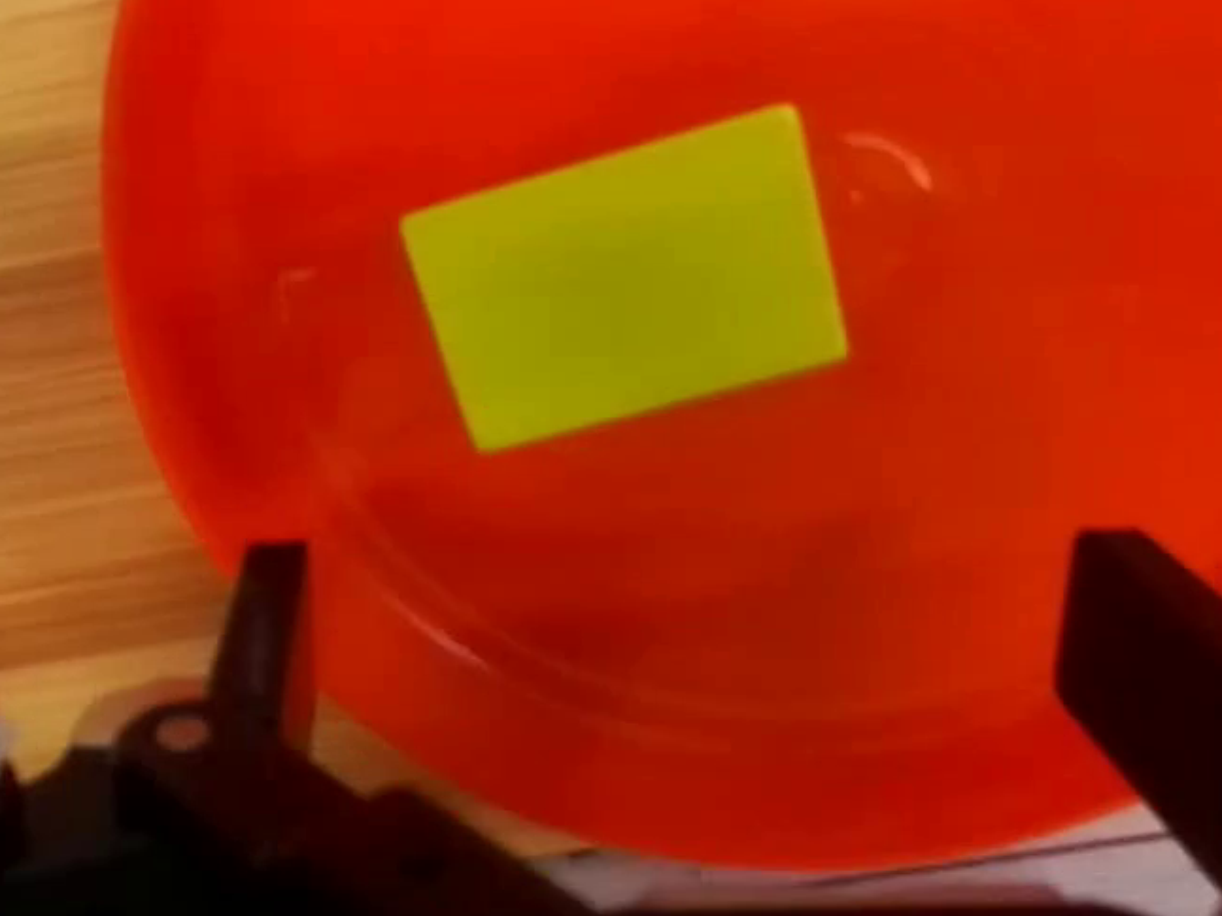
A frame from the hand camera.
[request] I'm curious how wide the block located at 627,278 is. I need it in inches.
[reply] 1.1in
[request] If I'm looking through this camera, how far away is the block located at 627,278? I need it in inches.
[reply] 5.7in
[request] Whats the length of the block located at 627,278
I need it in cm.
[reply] 4.2cm
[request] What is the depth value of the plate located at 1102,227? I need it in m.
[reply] 0.183m
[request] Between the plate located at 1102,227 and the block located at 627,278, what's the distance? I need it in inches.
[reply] 3.1in
